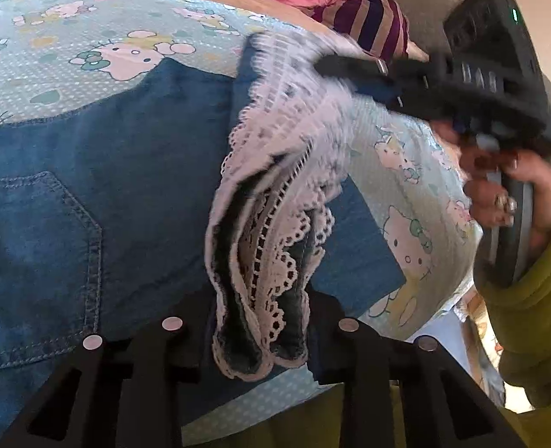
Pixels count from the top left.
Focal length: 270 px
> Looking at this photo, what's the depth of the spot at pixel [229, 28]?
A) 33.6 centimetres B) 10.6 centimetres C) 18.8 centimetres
A
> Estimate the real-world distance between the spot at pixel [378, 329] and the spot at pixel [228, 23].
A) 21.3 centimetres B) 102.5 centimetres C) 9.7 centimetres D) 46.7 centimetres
D
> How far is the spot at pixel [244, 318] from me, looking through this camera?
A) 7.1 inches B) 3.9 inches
B
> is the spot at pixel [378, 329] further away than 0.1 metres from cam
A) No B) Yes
B
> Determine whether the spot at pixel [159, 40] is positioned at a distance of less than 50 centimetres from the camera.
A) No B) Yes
B
